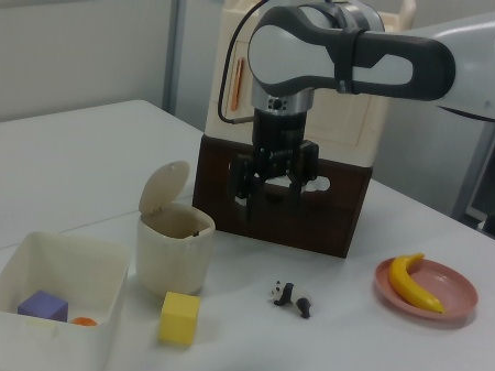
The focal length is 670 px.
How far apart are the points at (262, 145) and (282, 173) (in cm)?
6.5
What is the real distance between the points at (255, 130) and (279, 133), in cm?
4.0
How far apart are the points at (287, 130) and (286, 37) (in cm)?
19.8
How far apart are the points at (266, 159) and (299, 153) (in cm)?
5.9
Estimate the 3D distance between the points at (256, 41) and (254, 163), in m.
0.23
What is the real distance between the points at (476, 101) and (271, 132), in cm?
32.5
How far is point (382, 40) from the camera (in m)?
0.68
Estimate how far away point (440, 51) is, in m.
0.65
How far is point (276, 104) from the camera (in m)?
0.90
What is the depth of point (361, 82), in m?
0.71
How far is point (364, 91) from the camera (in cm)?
71.0
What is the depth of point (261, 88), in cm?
91.9
